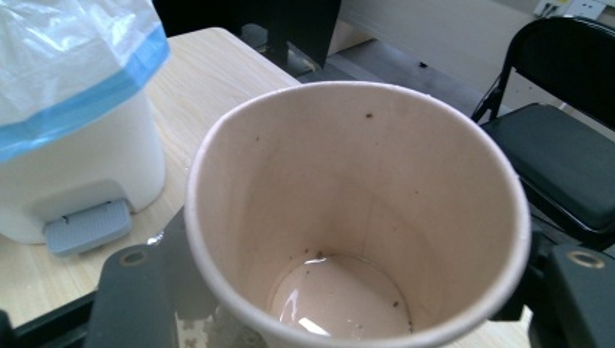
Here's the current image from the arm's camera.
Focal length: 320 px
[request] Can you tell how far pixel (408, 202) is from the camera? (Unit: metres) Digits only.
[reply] 0.125
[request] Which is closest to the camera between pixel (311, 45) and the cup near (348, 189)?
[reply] cup near (348, 189)
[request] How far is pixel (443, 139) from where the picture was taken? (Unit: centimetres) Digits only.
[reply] 9.3
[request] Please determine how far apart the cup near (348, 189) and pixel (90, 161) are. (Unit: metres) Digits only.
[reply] 0.231
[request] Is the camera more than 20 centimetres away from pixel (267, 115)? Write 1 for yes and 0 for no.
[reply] 0
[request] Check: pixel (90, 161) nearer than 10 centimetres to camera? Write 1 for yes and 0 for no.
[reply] 0
